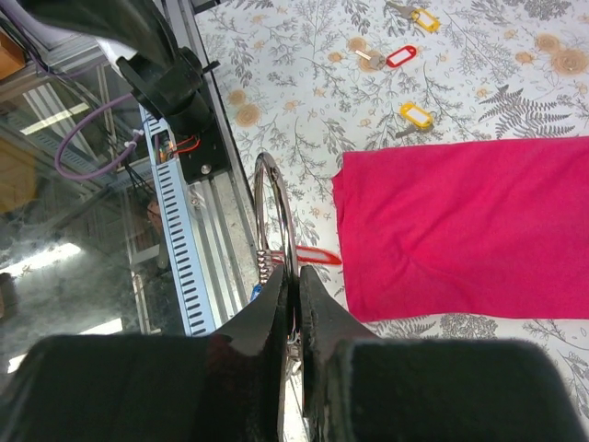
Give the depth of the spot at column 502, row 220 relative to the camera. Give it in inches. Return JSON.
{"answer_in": 16.2}
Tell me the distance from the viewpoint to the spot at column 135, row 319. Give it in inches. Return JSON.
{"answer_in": 18.6}
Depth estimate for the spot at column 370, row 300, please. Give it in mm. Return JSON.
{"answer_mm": 412}
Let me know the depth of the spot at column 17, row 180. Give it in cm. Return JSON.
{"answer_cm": 58.6}
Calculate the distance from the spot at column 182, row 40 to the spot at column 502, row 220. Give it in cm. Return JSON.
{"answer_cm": 57.2}
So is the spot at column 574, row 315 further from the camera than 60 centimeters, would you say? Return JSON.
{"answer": false}
